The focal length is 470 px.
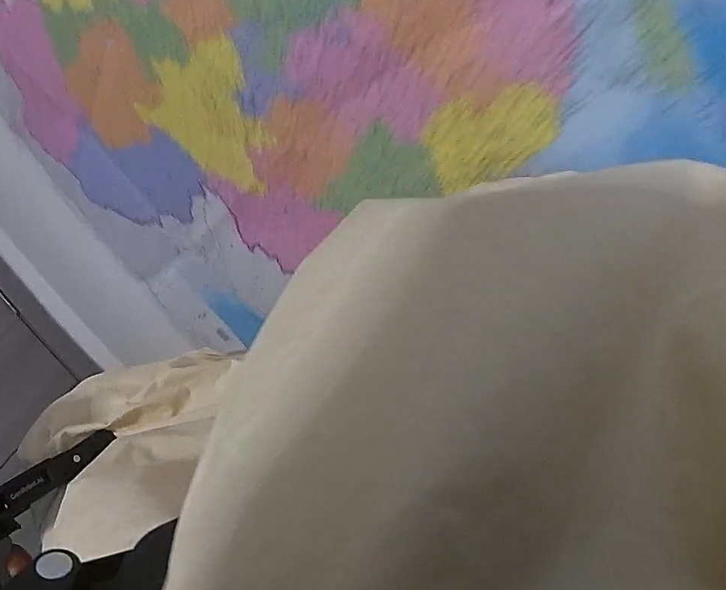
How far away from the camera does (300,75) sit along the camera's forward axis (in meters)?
0.259

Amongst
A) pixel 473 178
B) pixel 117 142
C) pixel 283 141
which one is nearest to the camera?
pixel 473 178

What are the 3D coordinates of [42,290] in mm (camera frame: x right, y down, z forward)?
(-904, -23, 1107)

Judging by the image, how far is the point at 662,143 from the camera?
18.0 cm

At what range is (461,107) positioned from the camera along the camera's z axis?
0.229 metres

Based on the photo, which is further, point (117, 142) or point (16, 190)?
point (16, 190)

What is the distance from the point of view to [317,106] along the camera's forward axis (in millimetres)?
273

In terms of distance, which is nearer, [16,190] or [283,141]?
[283,141]

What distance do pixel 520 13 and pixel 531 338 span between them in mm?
160

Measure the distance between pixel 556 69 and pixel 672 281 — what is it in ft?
0.446

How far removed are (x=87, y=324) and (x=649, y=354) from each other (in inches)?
52.67

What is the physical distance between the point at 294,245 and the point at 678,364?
34.1cm

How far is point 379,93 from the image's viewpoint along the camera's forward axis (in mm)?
245

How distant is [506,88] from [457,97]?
0.028 m

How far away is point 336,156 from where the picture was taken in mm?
299

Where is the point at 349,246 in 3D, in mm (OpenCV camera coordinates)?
(-4, -15, 140)

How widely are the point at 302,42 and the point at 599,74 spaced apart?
0.528ft

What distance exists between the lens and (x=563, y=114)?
0.659 ft

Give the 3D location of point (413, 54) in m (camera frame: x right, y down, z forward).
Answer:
(0.030, -0.123, 0.217)

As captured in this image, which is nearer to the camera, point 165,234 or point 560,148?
point 560,148

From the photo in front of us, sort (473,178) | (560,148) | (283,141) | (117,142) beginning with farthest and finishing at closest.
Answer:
(117,142)
(283,141)
(473,178)
(560,148)

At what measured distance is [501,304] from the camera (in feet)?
0.339

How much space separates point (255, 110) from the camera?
0.299 meters
